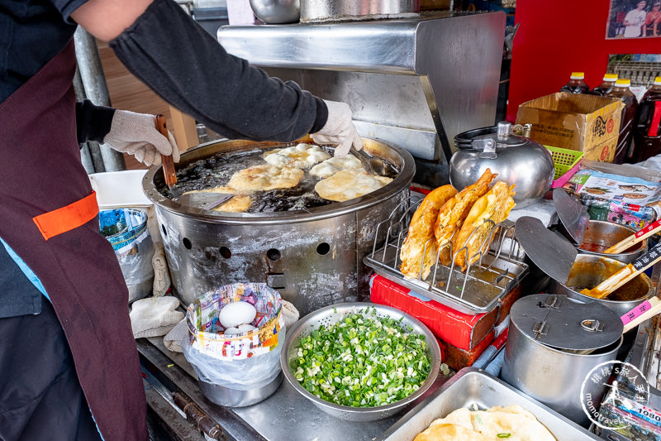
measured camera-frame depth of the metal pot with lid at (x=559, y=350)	0.749 metres
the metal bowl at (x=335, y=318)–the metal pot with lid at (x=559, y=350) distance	0.374 metres
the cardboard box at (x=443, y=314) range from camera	0.883 metres
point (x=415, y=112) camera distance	1.361 metres
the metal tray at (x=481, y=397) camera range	0.809 metres
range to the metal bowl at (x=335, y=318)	0.947 metres
